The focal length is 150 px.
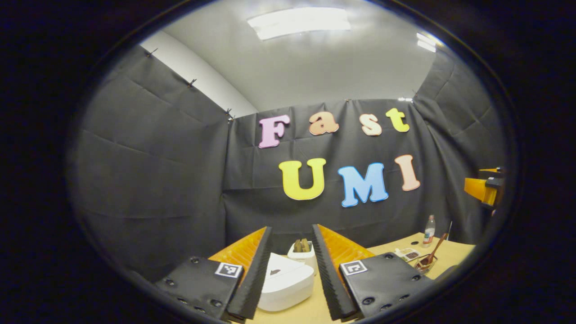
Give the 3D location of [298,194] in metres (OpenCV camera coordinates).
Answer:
(0.077, 0.256, 1.002)

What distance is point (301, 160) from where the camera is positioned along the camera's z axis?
1.093 m

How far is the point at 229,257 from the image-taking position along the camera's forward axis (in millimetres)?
94

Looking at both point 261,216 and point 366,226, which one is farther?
point 261,216

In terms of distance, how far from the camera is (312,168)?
1039 mm

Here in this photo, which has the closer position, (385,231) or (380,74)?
(385,231)

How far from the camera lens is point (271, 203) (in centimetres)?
103.4

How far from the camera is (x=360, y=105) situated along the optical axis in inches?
43.79

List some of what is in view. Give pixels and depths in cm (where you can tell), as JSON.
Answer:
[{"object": "divided dish", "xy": [407, 254]}, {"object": "chopstick holder", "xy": [424, 263]}, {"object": "white rice cooker", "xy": [284, 283]}, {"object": "small white container", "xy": [302, 255], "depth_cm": 54.3}, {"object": "small bottle", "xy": [429, 230]}, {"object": "counter", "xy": [454, 252]}]

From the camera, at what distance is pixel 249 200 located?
1.088m

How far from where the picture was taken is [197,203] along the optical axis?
0.874 m

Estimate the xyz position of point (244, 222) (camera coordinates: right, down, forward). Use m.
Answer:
(-0.346, 0.536, 1.028)

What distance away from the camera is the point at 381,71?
1.585m

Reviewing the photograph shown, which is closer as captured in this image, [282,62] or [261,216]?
[261,216]

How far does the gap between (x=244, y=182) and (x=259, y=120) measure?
28.07 inches

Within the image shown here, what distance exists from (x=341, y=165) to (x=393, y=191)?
448 mm

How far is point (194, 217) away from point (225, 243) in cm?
43.7

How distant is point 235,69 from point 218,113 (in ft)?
4.919
